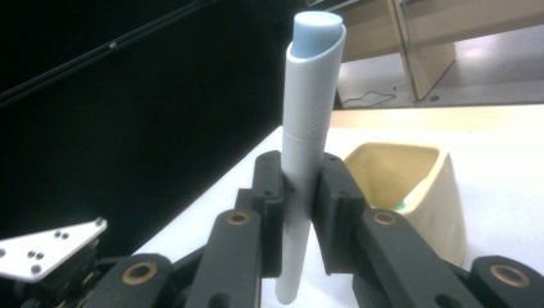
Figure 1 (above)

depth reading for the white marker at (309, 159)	0.083 meters
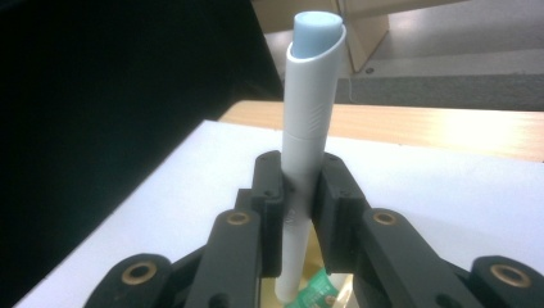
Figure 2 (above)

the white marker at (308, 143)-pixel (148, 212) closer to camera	the white marker at (308, 143)
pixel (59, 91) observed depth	0.923 meters
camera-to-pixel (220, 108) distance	1.332 meters
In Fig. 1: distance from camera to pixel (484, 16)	1.278 meters
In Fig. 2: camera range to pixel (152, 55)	1.129 meters
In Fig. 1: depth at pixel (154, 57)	1.140 meters
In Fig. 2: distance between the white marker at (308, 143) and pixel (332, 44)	0.027 meters
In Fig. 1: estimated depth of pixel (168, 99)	1.184 meters
